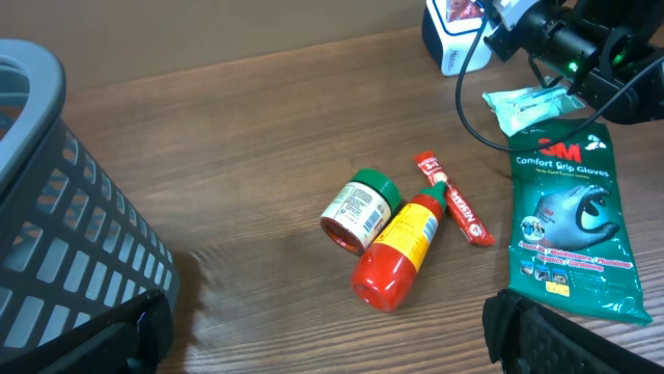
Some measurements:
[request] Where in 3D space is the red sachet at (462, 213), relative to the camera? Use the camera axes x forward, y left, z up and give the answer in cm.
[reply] (41.9, -16.2, -3.2)
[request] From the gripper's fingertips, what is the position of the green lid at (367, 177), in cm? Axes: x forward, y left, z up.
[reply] (30.0, -4.2, 4.6)
